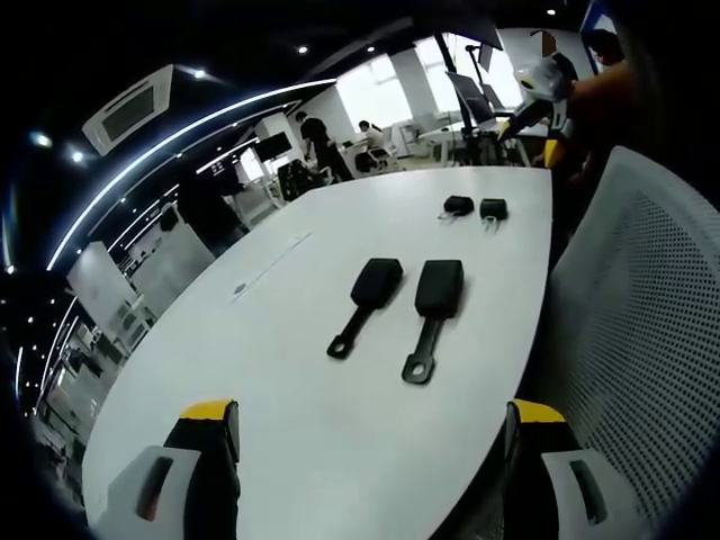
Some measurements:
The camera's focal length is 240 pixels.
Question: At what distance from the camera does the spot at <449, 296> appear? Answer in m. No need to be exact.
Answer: 0.25 m.

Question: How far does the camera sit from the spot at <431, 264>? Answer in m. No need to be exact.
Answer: 0.29 m.

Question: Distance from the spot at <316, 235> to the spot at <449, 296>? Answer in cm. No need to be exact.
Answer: 46 cm.

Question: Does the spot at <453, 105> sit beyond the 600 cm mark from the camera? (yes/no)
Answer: No.

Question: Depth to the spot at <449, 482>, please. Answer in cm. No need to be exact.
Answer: 13 cm.

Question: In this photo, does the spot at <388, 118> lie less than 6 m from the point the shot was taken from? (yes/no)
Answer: Yes.

